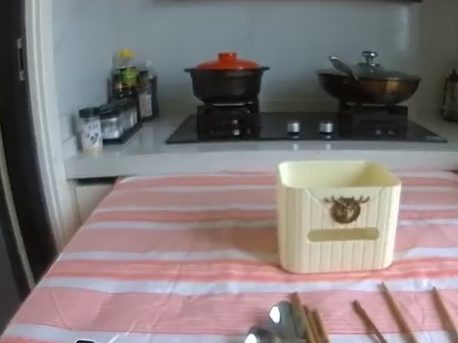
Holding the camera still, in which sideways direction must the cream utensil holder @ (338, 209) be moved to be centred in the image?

left

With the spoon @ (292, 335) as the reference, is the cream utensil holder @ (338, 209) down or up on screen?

up

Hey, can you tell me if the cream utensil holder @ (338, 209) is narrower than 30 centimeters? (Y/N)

Y

